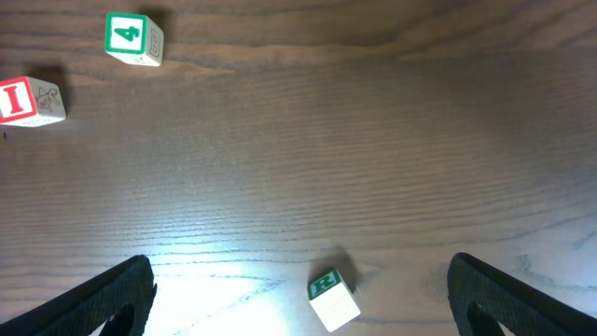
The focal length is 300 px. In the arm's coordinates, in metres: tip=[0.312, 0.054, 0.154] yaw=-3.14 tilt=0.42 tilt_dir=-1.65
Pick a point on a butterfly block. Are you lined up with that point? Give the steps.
Butterfly block: at (32, 105)
Where the gripper would land: (289, 205)
Gap right in the image ≈ -0.190 m
Gap up in the image ≈ 0.076 m
Image right, in the arm's axes = (cos(yaw), sin(yaw)) = (cos(-3.14), sin(-3.14)) = (-1.000, -0.002)
Image up, in the arm's axes = (-sin(yaw), cos(yaw)) = (0.002, -1.000)
Move = gap right × image right + gap up × image up = -0.190 × (-1.000, -0.002) + 0.076 × (0.002, -1.000) = (0.190, -0.076) m
Target = tip + move = (0.312, 0.054) + (0.190, -0.076) = (0.502, -0.022) m
Length of the move = √(0.190² + (-0.076)²) = 0.205 m
Lined up (within 0.02 m)? 0.205 ≥ 0.02, so no
